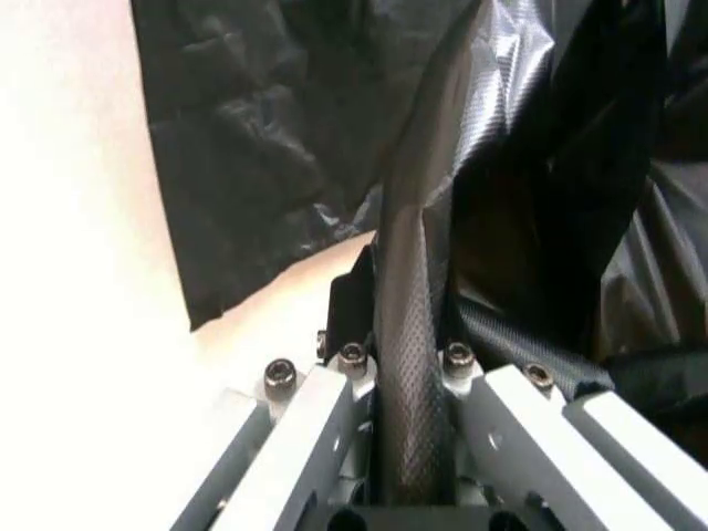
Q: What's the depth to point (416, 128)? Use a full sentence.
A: The distance between the camera and point (416, 128) comes out to 10.5 cm.
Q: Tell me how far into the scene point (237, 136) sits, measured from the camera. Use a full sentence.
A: Seen from the camera, point (237, 136) lies at a depth of 26.9 cm.
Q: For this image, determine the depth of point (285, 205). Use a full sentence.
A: The distance between the lens and point (285, 205) is 32.4 cm.
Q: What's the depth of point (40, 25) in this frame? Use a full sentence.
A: Point (40, 25) has a depth from the camera of 22.8 cm.
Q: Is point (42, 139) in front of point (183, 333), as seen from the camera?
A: Yep.
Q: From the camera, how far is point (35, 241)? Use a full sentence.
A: Point (35, 241) sits 26.0 cm from the camera.
